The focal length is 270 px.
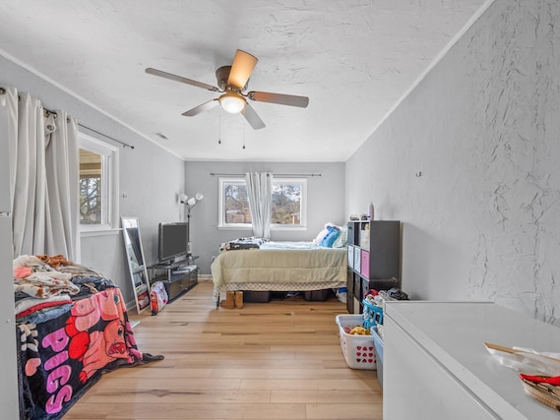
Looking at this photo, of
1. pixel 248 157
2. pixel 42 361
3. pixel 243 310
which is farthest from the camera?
pixel 248 157

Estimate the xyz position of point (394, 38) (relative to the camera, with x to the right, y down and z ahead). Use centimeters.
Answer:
(70, -105, 162)

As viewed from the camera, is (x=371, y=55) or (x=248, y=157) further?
(x=248, y=157)

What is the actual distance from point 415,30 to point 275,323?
9.31 feet

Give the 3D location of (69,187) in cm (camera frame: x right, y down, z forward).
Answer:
(-184, -20, 236)

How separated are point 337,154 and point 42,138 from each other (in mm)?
3872

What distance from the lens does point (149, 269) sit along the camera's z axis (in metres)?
3.75

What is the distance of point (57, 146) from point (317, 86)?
2232 millimetres

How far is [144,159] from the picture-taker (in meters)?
3.76

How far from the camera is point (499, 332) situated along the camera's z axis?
877 mm

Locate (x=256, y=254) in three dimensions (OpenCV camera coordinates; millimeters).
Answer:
(-317, 604, 3623)

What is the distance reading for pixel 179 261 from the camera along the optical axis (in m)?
4.38

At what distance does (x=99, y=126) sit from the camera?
113 inches

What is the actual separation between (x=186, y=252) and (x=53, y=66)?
122 inches

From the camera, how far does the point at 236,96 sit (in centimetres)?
192

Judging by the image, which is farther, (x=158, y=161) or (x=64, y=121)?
(x=158, y=161)

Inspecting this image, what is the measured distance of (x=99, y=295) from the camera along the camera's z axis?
1990 mm

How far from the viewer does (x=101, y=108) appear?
2834 millimetres

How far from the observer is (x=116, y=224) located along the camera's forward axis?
316 cm

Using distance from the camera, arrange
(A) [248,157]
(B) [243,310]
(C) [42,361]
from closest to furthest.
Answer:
(C) [42,361] → (B) [243,310] → (A) [248,157]

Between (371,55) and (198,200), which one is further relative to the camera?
(198,200)

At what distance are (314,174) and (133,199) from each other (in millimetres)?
3154

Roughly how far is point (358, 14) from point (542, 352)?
5.41 feet
